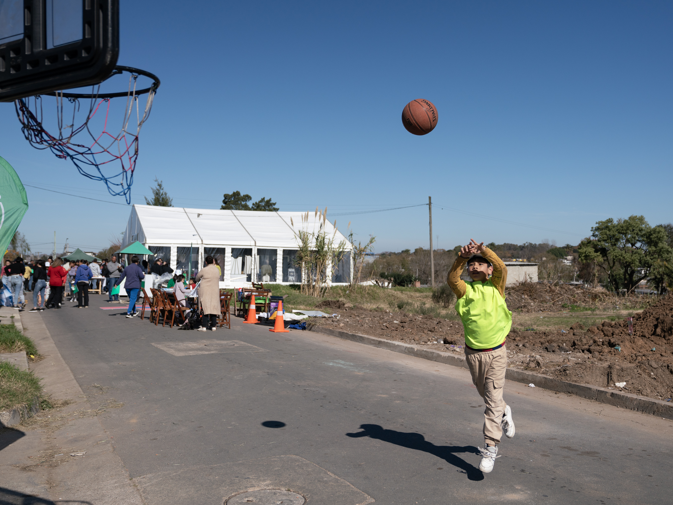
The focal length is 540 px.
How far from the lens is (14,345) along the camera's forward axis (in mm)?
9674

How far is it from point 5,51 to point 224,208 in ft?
228

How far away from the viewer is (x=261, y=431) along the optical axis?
551cm

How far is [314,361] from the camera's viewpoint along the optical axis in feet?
31.8

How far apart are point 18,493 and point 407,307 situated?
16.4 meters

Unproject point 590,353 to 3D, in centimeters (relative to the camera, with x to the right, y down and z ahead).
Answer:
(458, 182, 972)

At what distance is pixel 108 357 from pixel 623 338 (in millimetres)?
9663

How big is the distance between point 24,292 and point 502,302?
35471mm

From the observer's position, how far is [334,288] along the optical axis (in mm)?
25864

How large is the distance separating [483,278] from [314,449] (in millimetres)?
2161

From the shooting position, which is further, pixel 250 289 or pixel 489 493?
pixel 250 289

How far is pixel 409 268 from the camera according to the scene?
5785 cm

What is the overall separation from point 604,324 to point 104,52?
12.0m

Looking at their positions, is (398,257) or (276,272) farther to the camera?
(398,257)

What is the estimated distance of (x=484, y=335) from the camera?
14.8ft

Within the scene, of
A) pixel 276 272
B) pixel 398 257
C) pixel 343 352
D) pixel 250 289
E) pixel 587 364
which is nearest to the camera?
pixel 587 364

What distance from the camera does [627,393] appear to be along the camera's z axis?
701 centimetres

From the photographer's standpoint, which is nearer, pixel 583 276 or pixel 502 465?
pixel 502 465

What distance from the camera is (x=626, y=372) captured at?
7597mm

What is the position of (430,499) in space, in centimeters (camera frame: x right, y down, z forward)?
(68, 177, 388)

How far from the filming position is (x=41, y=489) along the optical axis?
13.7 ft

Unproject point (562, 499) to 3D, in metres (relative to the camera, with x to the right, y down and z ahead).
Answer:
(1.63, 1.78, 3.90)

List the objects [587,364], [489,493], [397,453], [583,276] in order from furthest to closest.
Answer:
[583,276] > [587,364] > [397,453] > [489,493]
